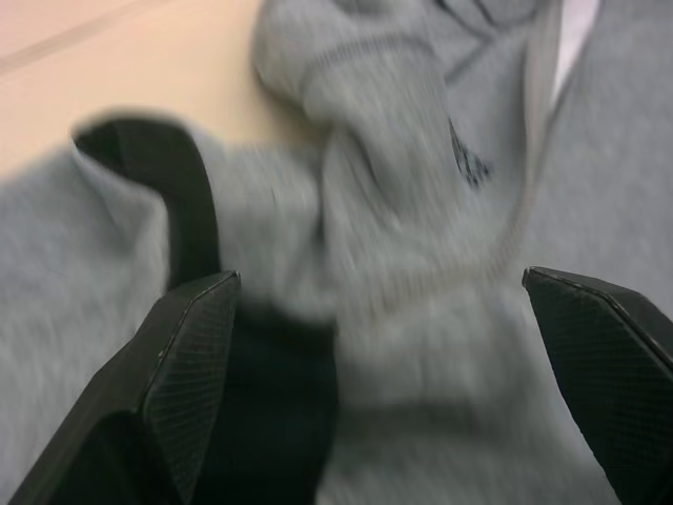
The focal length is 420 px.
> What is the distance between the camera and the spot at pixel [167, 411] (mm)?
62
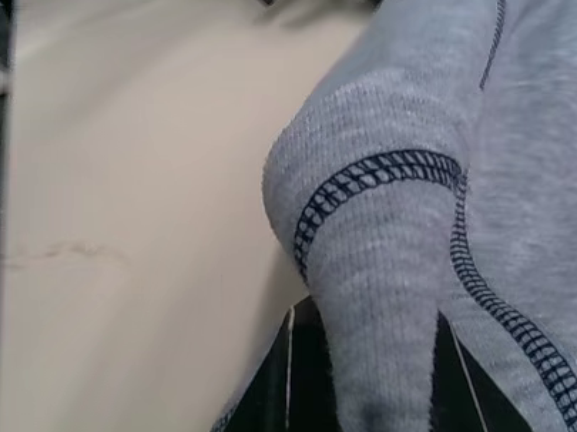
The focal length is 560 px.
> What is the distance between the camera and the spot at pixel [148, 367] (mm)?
170
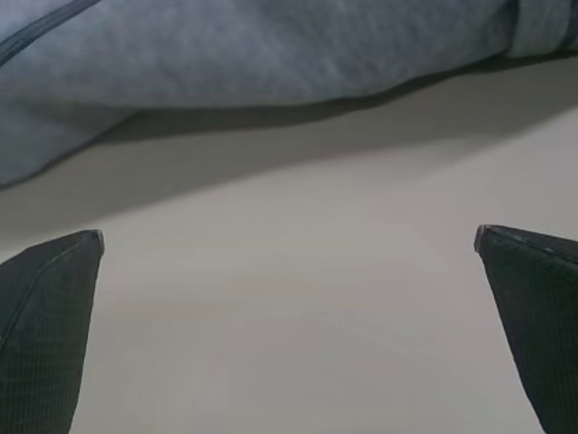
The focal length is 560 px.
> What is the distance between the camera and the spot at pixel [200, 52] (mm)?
187
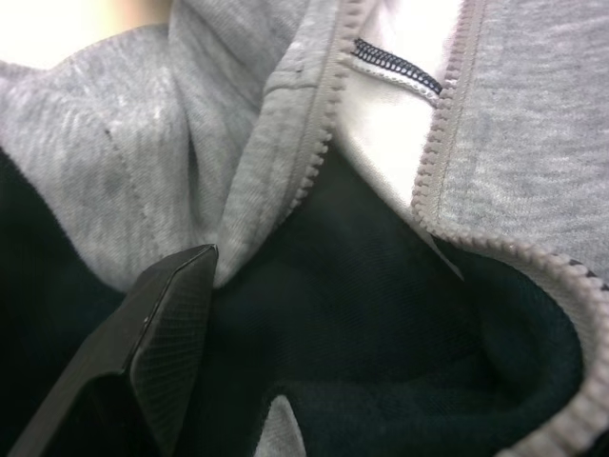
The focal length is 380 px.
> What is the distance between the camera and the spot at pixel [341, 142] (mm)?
99
